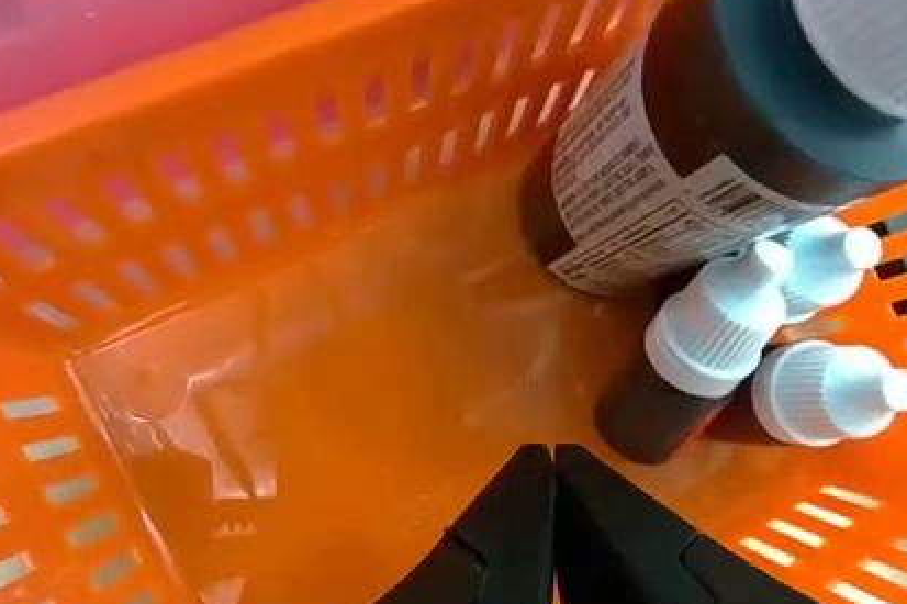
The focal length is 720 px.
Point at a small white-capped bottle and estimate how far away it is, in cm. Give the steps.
Location: (833, 394)
Edges: (835, 345), (835, 442)
Size in pixels = 442 - 345 = 97 px
Physical size ~ 1.5 cm
Depth = focal length * physical size / size in pixels = 720 * 1.5 / 97 = 11.1 cm
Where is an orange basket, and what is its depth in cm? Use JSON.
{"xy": [192, 264], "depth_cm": 11.9}
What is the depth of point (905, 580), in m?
0.117
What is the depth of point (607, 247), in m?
0.115
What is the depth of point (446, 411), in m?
0.140
